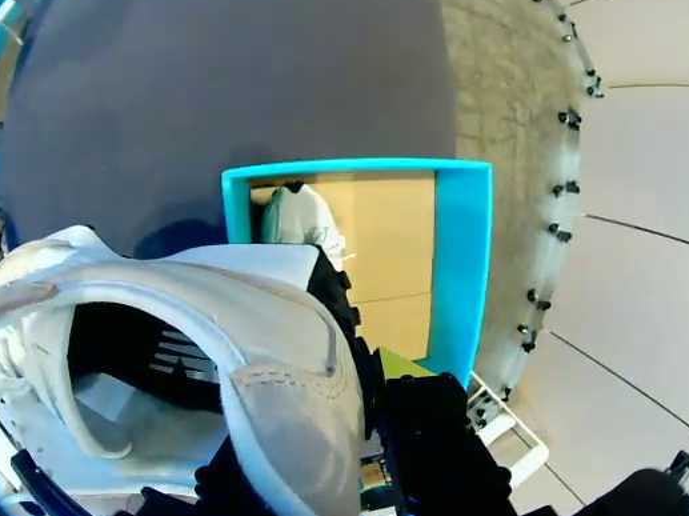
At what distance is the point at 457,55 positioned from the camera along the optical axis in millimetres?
1082

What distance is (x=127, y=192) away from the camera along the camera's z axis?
1.092ft

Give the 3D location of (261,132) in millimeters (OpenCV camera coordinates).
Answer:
(-119, -176, 359)

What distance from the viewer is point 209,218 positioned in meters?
0.38

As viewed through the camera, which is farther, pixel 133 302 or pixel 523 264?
pixel 523 264

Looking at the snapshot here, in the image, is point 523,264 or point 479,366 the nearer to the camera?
point 523,264

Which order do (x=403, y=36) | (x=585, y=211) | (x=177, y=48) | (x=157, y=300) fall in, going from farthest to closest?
(x=585, y=211), (x=403, y=36), (x=177, y=48), (x=157, y=300)

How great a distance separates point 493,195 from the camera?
1.34 metres

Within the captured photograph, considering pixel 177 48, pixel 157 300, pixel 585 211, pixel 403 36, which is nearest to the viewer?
pixel 157 300

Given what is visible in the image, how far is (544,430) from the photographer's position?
1290 mm

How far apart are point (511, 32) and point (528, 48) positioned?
0.17m

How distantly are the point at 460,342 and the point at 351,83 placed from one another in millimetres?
430

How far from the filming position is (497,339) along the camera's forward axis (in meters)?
1.67

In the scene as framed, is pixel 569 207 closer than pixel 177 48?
No

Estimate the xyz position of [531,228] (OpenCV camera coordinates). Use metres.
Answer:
(1.161, -0.172, 1.468)

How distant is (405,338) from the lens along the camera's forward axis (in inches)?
19.67

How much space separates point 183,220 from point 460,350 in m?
0.47

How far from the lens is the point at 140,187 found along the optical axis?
13.26 inches

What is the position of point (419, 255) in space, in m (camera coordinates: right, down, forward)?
(0.124, -0.004, 0.456)

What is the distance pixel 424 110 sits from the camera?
1.300 ft

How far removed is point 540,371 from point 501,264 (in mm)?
908

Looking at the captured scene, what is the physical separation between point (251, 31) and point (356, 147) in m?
0.26

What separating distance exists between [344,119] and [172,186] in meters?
0.28
